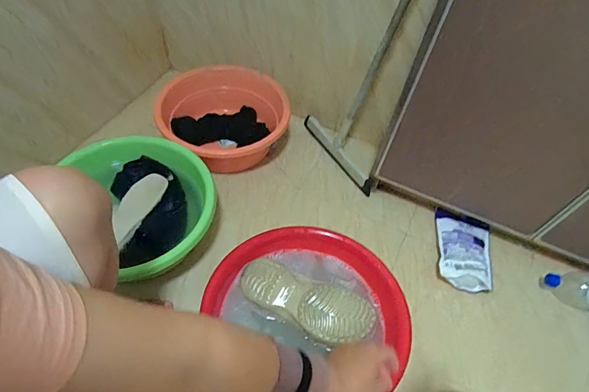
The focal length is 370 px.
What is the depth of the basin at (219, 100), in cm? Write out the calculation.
Opposite edges: (153, 119), (290, 119)
True size ≈ 38.3 cm
Apparent size = 290 − 153 = 137 px
Distance from the camera = focal length × true size / apparent size = 370 × 38.3 / 137 = 103.4 cm
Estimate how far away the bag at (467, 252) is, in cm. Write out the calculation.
Opposite edges: (462, 217), (466, 292)
True size ≈ 18.1 cm
Apparent size = √((466 − 462)² + (292 − 217)²) = 75 px
Distance from the camera = focal length × true size / apparent size = 370 × 18.1 / 75 = 89.3 cm
